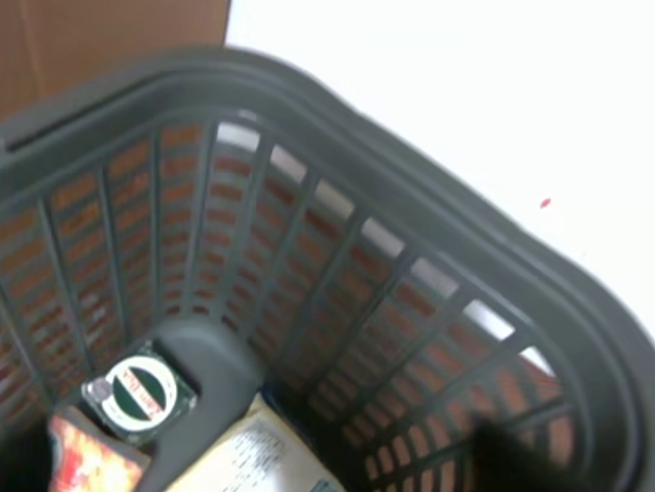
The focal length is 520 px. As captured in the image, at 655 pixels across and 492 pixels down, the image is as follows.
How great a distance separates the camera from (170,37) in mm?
489

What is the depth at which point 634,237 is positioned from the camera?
43.7 centimetres

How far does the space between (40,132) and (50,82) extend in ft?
0.712

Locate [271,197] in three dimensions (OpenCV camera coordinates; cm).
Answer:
(-3.6, -3.0, 32.2)

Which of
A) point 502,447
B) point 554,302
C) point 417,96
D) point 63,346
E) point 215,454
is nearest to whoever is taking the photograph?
point 502,447

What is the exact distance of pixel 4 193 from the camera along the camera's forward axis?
21.5 centimetres

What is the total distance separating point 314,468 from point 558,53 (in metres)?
0.348

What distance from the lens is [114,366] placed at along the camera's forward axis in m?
0.397

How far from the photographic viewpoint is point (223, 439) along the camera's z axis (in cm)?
38.0

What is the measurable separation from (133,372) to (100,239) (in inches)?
5.82

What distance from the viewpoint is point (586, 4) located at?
374mm

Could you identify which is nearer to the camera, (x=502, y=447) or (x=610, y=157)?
(x=502, y=447)

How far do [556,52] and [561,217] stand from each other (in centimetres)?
13.5

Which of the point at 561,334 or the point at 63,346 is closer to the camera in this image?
the point at 561,334

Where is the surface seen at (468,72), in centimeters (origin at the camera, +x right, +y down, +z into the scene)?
(11.2, -14.0, 44.1)

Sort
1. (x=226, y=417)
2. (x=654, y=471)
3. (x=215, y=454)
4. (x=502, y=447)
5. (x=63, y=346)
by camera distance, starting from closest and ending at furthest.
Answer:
(x=502, y=447), (x=654, y=471), (x=63, y=346), (x=215, y=454), (x=226, y=417)

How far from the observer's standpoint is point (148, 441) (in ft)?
1.257

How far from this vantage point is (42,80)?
388mm

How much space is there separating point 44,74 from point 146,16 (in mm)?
110

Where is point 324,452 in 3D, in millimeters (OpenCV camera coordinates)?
(-4, 167, 420)

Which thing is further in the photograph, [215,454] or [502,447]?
[215,454]

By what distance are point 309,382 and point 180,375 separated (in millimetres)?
109

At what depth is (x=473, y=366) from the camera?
29.7 cm
